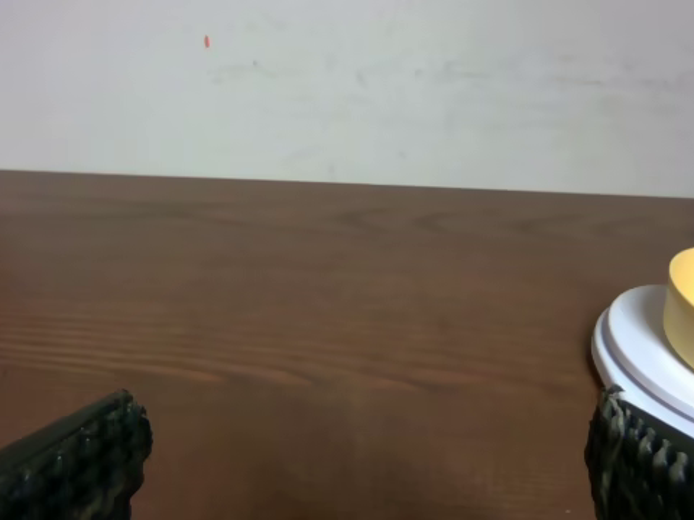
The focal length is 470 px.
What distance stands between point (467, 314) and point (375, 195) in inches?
9.28

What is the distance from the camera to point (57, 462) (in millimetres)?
74

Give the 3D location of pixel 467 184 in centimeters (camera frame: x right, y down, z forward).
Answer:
(15.8, -9.9, 60.3)

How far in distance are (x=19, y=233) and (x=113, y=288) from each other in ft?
0.521

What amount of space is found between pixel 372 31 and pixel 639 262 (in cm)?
37.4

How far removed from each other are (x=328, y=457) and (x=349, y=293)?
0.158 m

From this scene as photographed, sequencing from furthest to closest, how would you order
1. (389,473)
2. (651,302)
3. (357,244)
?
(357,244) → (651,302) → (389,473)

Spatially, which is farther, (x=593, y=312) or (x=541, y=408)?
(x=593, y=312)

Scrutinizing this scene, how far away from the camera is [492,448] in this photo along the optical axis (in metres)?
0.274

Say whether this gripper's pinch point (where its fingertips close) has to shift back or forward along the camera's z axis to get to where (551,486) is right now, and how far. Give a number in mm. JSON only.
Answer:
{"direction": "forward", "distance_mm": 159}

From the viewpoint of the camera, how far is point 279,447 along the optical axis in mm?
276

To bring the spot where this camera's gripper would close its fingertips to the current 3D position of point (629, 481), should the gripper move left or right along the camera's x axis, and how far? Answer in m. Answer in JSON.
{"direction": "right", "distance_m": 0.047}

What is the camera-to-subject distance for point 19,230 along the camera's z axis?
48.8 centimetres

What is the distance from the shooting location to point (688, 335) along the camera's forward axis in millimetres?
269

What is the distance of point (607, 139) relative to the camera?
22.11 inches

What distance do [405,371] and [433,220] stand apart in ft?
0.768

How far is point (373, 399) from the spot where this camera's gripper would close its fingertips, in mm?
219

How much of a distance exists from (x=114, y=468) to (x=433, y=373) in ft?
0.854

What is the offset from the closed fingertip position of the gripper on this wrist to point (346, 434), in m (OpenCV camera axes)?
(-0.005, 0.071, 0.188)

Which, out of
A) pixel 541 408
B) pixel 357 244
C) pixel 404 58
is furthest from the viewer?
pixel 404 58

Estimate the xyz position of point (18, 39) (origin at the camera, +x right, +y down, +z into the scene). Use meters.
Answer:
(-0.374, -0.252, 0.553)

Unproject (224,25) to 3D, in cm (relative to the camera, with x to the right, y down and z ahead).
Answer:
(-13.5, -26.1, 52.7)

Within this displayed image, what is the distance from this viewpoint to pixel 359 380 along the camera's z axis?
1.047ft

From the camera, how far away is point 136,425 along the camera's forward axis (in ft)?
0.320

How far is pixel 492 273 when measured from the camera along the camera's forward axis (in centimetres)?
43.2

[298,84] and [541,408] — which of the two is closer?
[541,408]

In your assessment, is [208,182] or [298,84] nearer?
[298,84]
